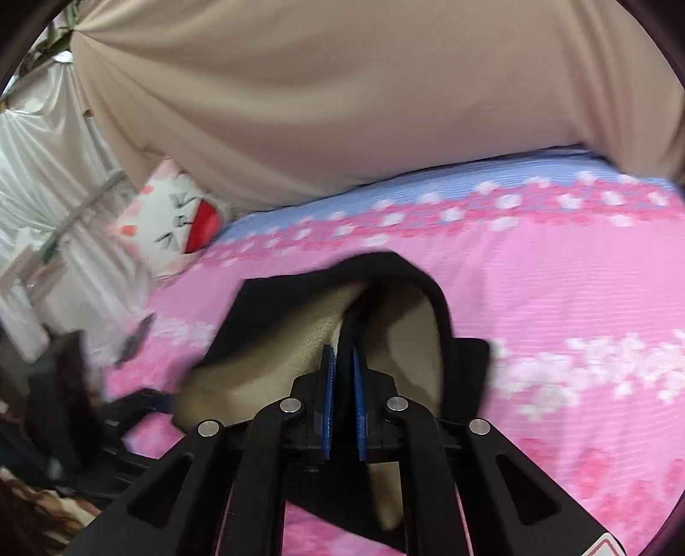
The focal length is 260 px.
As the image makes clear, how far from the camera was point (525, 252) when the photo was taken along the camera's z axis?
9.81 inches

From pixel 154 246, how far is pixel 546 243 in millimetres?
970

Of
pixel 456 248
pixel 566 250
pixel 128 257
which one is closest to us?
pixel 566 250

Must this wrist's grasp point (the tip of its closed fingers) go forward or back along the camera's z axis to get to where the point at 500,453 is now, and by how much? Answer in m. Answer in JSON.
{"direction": "back", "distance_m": 0.077}

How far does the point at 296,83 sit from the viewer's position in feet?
1.095

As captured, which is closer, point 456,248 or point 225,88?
point 456,248

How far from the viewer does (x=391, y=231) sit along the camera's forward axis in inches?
15.95

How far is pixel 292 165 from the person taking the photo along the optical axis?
53.1 centimetres

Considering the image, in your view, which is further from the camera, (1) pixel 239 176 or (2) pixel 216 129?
(1) pixel 239 176

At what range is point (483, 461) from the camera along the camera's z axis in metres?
0.053

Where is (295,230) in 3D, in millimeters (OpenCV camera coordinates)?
(-104, -123, 568)

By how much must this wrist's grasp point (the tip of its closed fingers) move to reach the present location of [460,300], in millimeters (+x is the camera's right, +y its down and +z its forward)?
(120, -21, 124)

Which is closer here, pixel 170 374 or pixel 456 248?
pixel 456 248

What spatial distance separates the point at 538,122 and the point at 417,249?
29.8cm

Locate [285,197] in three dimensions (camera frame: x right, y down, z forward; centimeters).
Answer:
(-14.7, -23.0, 64.8)

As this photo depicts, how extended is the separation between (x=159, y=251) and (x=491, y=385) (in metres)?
0.909

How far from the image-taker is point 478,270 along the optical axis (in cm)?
26.8

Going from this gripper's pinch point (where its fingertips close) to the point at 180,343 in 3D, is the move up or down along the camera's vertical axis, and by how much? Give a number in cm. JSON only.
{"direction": "down", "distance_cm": 7.8}

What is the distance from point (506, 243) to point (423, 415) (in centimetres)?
27.8

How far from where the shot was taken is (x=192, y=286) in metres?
0.637

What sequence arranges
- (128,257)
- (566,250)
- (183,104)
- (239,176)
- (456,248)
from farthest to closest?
1. (128,257)
2. (239,176)
3. (183,104)
4. (456,248)
5. (566,250)

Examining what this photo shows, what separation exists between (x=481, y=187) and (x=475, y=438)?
41.8 centimetres

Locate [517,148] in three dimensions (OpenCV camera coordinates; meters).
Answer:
(0.299, -0.236, 0.335)

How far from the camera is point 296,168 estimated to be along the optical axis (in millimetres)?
542

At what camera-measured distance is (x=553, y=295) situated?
19.8 cm

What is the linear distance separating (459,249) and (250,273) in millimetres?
397

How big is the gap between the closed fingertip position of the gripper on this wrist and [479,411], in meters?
0.122
